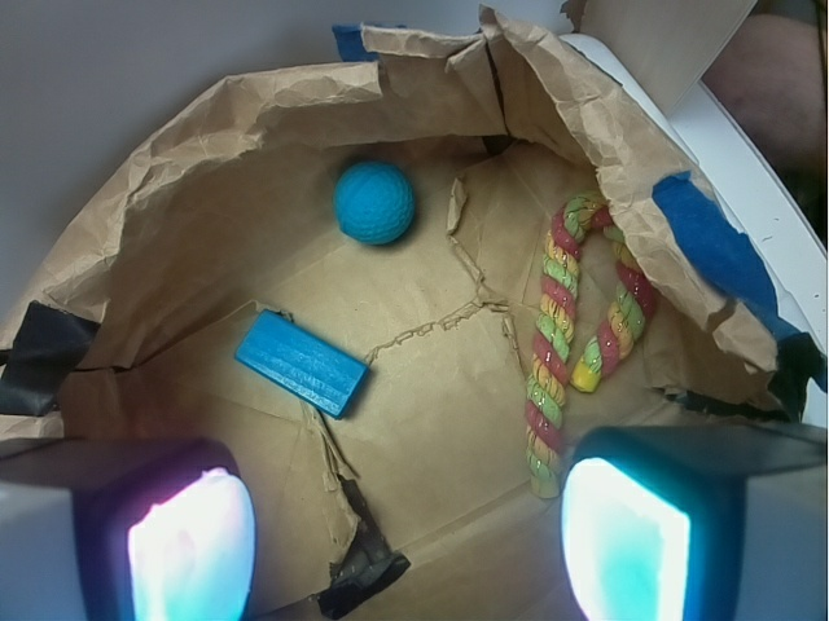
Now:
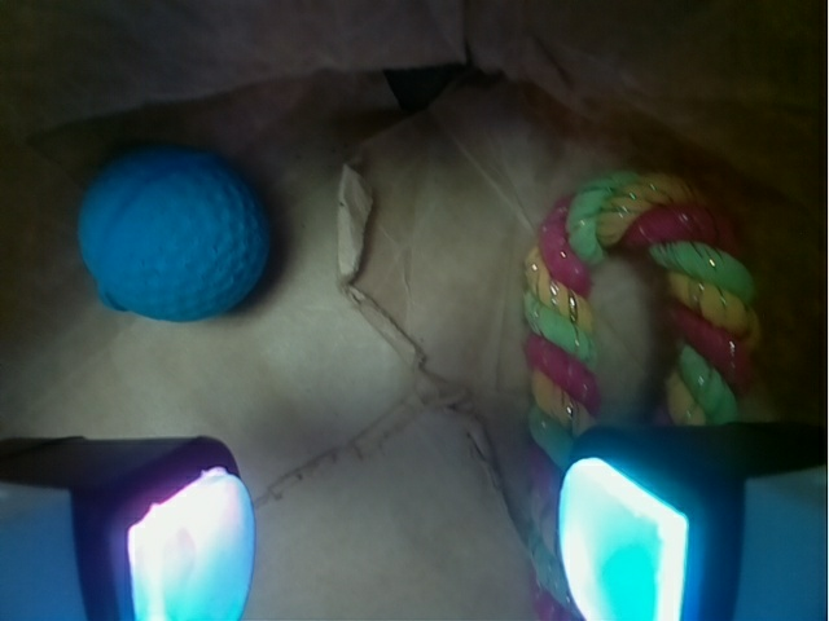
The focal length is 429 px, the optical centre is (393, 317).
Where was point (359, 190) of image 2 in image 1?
[461, 191]
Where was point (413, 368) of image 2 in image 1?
[477, 282]
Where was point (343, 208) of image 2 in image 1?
[453, 198]
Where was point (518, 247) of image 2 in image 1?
[543, 229]
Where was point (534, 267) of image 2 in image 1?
[548, 238]
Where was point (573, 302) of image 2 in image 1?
[565, 257]
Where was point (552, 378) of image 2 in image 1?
[552, 296]
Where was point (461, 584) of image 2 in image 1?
[490, 405]
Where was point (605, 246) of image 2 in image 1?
[583, 227]
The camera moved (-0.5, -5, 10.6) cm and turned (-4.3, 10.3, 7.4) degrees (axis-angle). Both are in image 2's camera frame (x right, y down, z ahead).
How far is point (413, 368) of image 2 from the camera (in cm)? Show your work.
In image 1: (477, 282)
Lens distortion: small
Corrected for the turn = (477, 282) rotated by (4.3, -10.3, -7.4) degrees = (392, 245)
Parallax in y = 245 − 368 = -123 px
Pixels from centre = 245 − 317 = -72 px
Depth = (focal length × move down − pixels from centre × move ahead) / parallax = (429 × (-5) − (-72) × 10.6) / (-123) = (-2145 − (-763.2)) / (-123) = -1381.8 / (-123) = 11.2 cm
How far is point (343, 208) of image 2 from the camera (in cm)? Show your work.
In image 1: (453, 198)
Lens distortion: small
Corrected for the turn = (453, 198) rotated by (4.3, -10.3, -7.4) degrees = (358, 161)
Parallax in y = 161 − 208 = -47 px
Pixels from centre = 161 − 317 = -156 px
Depth = (focal length × move down − pixels from centre × move ahead) / parallax = (429 × (-5) − (-156) × 10.6) / (-47) = (-2145 − (-1653.6)) / (-47) = -491.4 / (-47) = 10.5 cm
